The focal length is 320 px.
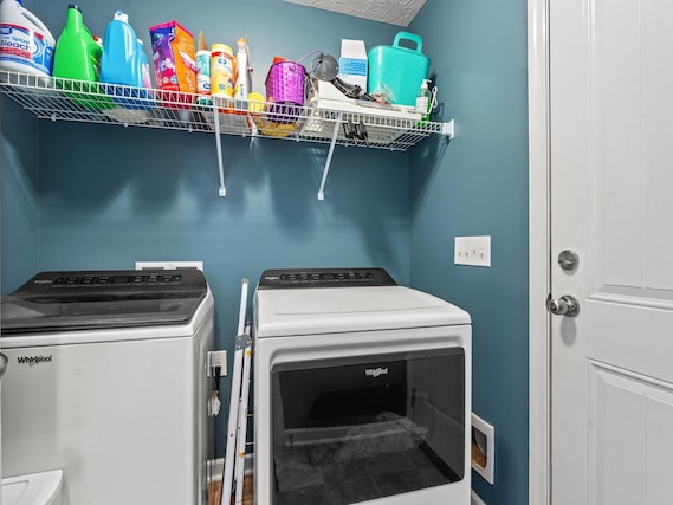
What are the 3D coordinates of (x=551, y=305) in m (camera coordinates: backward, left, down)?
(-1.02, -0.69, 0.17)

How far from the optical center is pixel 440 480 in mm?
1022

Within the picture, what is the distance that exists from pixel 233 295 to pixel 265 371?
2.90 feet

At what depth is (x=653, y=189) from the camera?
2.60ft

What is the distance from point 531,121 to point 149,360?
4.54ft

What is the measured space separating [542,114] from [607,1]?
0.30 m

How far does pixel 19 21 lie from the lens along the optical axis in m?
1.07

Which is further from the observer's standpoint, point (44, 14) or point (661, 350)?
point (44, 14)

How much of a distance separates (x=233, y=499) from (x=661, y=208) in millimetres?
1848

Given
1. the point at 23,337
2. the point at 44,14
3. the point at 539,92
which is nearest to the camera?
the point at 23,337

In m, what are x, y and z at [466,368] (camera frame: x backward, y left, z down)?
(-1.04, -0.43, 0.38)

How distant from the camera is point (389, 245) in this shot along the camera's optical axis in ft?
6.39

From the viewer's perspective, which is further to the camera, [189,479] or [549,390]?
[549,390]

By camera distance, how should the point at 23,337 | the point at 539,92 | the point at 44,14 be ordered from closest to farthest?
the point at 23,337, the point at 539,92, the point at 44,14

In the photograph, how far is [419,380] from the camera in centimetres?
102

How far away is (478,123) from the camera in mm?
1349

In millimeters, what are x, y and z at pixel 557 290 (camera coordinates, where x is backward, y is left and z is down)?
(-1041, -721, 123)

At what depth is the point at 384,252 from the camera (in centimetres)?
194

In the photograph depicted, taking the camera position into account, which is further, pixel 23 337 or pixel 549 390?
pixel 549 390

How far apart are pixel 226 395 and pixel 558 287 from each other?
1.59 m

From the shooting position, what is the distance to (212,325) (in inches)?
59.1

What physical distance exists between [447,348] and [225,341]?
1152mm

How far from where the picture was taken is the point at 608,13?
0.88 meters
